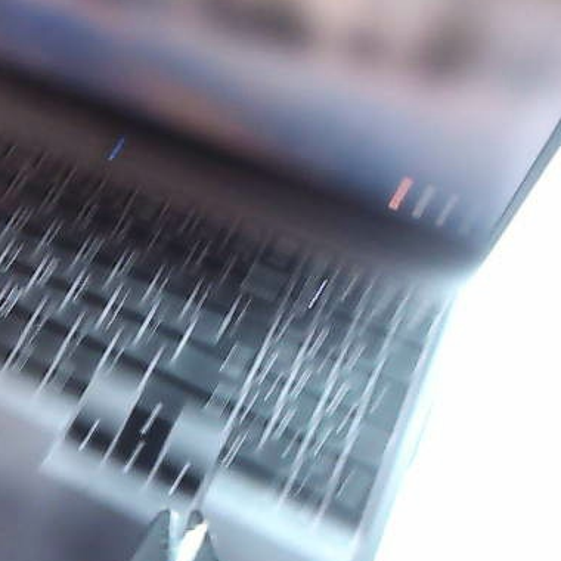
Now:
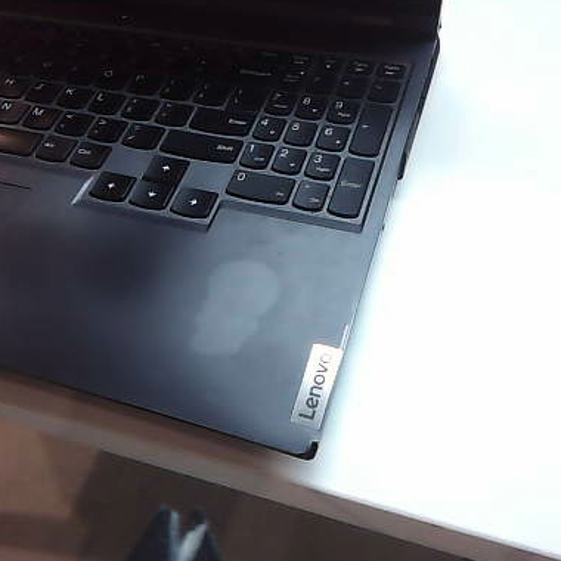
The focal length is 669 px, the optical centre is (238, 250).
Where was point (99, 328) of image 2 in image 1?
out of view
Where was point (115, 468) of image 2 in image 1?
hidden
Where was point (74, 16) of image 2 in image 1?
[56, 137]
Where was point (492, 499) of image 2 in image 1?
out of view
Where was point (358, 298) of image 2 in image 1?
out of view
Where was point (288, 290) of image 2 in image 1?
out of view
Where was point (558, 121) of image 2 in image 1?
out of view
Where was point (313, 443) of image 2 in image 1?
out of view
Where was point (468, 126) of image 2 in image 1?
[497, 382]
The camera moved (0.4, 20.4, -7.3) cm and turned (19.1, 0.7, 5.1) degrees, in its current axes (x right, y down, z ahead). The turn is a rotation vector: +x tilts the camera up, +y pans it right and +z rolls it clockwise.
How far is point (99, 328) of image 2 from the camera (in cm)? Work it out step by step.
In image 1: out of view, so can't triangulate
Depth by eye ≈ 26.4 cm
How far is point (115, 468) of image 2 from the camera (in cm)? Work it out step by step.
In image 1: hidden, so can't triangulate
Depth by eye ≈ 103.0 cm
